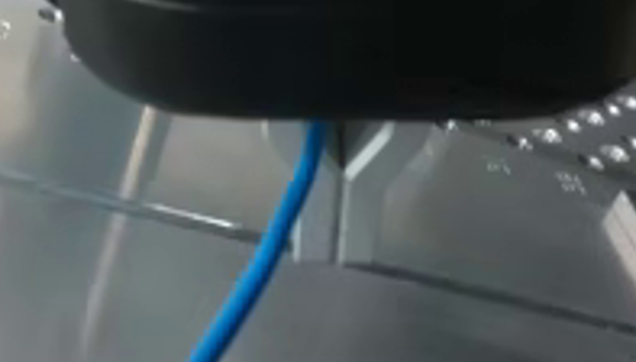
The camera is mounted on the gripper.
The 3D distance between the spot at pixel column 56, row 24 and the spot at pixel column 382, row 292 comes to 102 mm.
The camera's distance to the spot at pixel column 573, row 224 comes out to 225 mm.
The range from the camera to the spot at pixel column 56, row 24 is 222 mm.
Measured from the camera, the spot at pixel column 117, row 308 is 148 mm away.
The scene depth at the spot at pixel column 169, row 172 is 186 mm.
The straight-line distance between the spot at pixel column 366, row 282 and the spot at pixel column 75, row 227 is 52 mm.
Seen from the camera, the spot at pixel column 366, row 282 lies at a depth of 177 mm.
The z-distance from the camera to the spot at pixel column 382, row 292 is 176 mm.
